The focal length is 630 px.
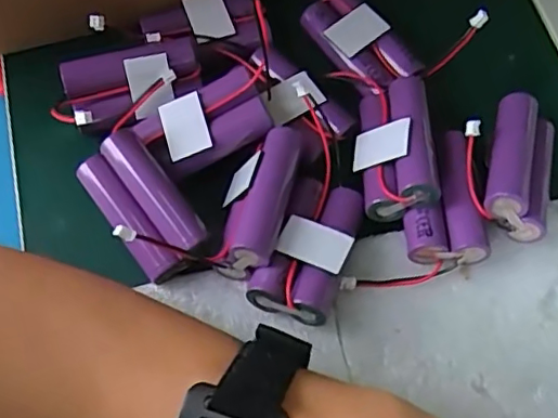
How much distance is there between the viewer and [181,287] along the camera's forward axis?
284mm

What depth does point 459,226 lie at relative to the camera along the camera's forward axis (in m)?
0.28

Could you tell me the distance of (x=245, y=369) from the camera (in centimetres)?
21.7

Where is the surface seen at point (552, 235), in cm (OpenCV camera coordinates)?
(12.8, 1.2, 29.9)

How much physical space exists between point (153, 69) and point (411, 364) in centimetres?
18.1

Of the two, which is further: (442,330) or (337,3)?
(337,3)

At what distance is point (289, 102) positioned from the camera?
1.007 feet

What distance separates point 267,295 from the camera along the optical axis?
0.27m

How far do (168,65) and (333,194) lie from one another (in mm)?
102

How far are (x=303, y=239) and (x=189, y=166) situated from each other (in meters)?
0.07

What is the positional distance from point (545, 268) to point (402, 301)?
0.227 ft

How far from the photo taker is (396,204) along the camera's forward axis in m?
0.28

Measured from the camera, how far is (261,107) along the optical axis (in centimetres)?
29.3

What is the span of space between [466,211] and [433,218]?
0.01 meters

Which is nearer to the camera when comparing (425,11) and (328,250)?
(328,250)

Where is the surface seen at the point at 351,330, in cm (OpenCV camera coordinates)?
(3.2, 5.3, 27.5)

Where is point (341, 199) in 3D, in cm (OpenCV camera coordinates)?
(2.9, -0.4, 29.4)

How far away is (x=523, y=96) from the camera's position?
1.012ft

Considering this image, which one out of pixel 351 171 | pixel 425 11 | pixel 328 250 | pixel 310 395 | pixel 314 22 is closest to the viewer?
pixel 310 395

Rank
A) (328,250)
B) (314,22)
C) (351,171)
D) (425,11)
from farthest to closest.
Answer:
(425,11) > (314,22) > (351,171) > (328,250)

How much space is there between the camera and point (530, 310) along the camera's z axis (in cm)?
28.4

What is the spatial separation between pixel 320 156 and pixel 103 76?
11.2 centimetres

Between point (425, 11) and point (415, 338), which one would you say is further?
point (425, 11)
